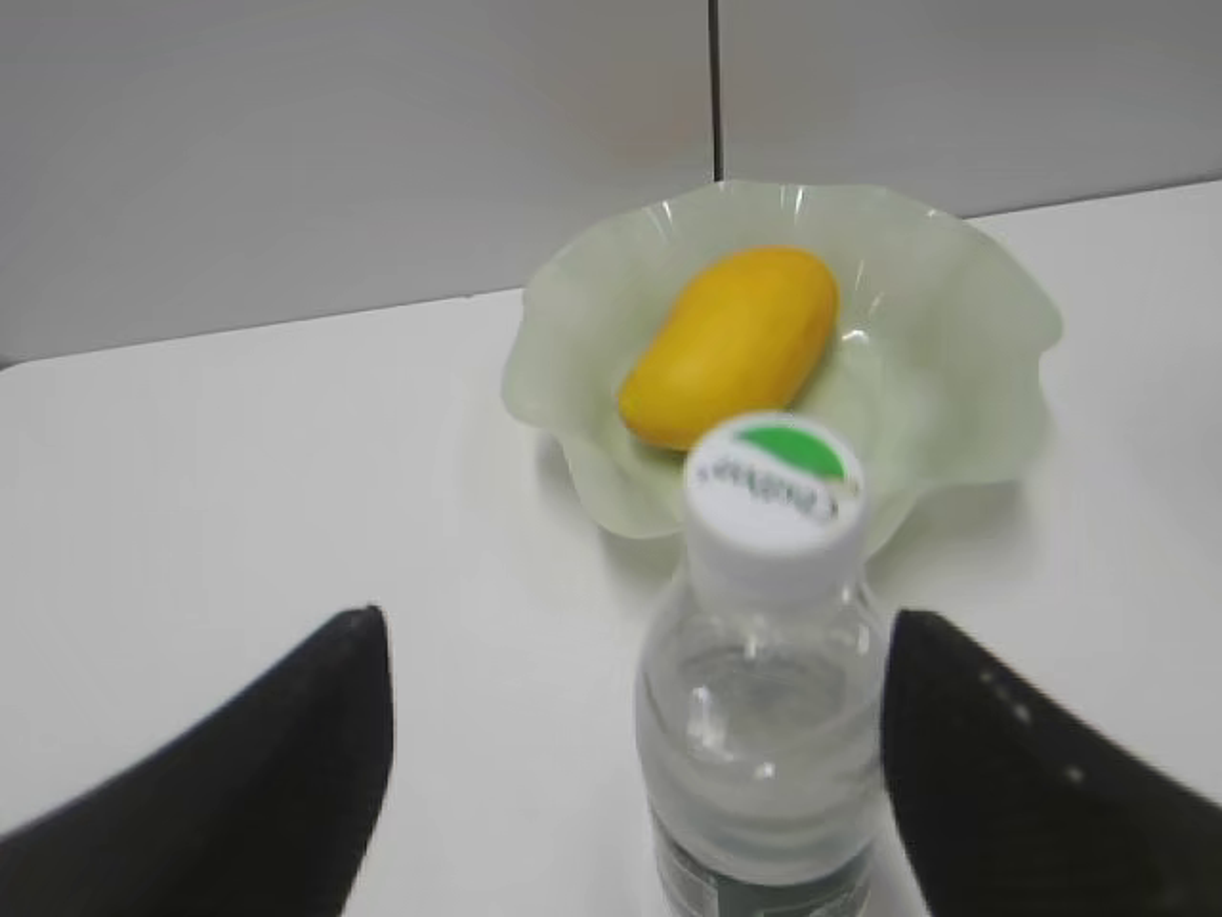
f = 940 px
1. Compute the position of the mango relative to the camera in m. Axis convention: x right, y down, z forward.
(0.050, -0.031, 0.363)
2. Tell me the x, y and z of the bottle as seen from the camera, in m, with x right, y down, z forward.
(0.030, 0.045, 0.184)
